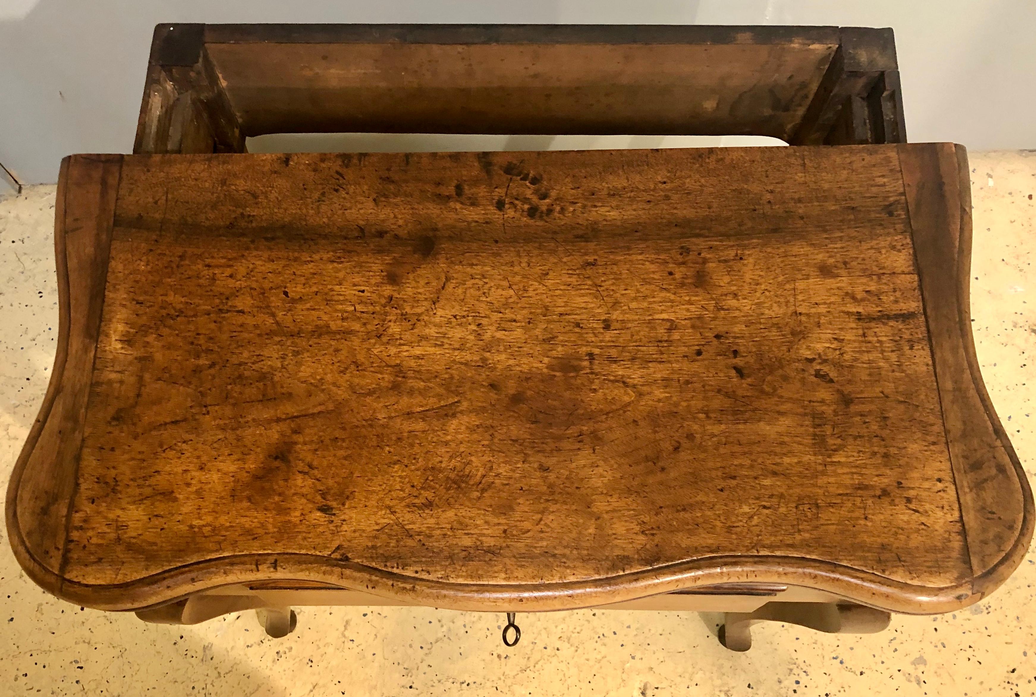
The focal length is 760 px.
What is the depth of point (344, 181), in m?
0.620
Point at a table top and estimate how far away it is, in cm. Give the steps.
Pixel: (522, 376)
Edges: (51, 383), (979, 376)
Apparent size = √((979 - 51)² + (383 - 376)²) = 928 px
True size ≈ 70.0 cm
Depth = focal length · true size / apparent size = 760 · 70.0 / 928 = 57.3 cm
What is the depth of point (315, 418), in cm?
56.4
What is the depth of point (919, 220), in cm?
60.2
